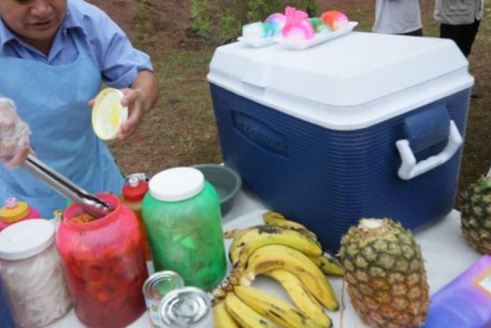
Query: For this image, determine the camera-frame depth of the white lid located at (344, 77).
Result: 1.069 m
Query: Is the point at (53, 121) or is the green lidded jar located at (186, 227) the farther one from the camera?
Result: the point at (53, 121)
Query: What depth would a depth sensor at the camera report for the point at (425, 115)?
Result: 1.110 m
